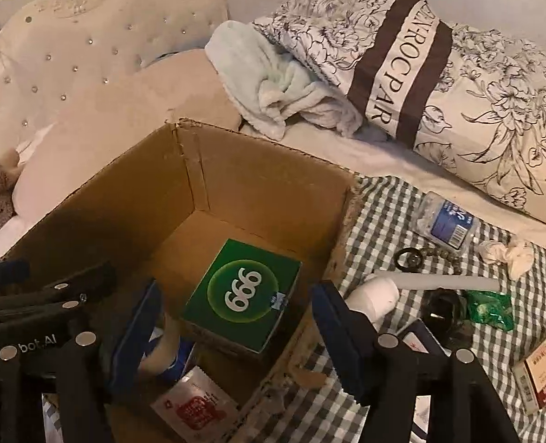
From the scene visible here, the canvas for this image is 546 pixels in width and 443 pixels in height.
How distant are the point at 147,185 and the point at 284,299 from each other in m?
0.199

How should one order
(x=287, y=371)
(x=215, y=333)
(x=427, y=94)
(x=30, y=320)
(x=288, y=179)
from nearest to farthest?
(x=30, y=320) → (x=287, y=371) → (x=215, y=333) → (x=288, y=179) → (x=427, y=94)

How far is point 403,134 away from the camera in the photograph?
1.402 feet

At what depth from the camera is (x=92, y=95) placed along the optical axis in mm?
466

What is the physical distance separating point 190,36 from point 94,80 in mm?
526

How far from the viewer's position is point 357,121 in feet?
1.748

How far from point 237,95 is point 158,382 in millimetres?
501

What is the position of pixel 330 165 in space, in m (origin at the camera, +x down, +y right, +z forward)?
(-0.049, 0.051, 0.246)

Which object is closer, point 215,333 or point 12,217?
point 215,333

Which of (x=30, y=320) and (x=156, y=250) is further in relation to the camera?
(x=156, y=250)

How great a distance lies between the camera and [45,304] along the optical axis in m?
0.088

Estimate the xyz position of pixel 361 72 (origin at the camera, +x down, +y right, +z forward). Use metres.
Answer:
(-0.241, 0.152, 0.410)

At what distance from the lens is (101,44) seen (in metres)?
0.798

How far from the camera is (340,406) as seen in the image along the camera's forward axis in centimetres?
22.8

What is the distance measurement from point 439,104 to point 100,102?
60.3cm

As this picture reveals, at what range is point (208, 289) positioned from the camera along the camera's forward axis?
0.235m

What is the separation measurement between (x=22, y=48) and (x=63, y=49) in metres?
0.171

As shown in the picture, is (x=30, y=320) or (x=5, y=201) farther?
(x=5, y=201)

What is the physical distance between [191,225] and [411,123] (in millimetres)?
372

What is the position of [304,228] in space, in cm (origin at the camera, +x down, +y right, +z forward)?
(0.8, 3.4, 31.3)

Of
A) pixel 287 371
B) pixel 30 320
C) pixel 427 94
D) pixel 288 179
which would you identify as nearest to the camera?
pixel 30 320

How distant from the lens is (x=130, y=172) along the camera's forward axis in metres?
0.272

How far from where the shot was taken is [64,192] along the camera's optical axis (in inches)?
13.44
